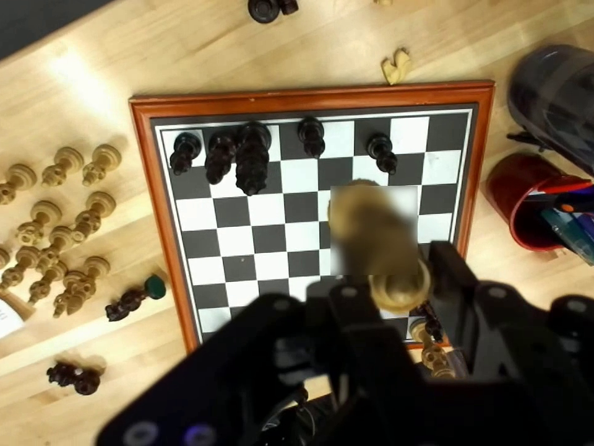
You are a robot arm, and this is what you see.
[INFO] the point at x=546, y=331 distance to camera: 3.9 inches.
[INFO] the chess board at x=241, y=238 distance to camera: 21.0 inches.
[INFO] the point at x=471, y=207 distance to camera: 20.8 inches.
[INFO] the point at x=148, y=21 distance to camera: 17.3 inches.
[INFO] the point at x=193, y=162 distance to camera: 19.1 inches.
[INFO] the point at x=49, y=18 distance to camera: 54.3 inches.
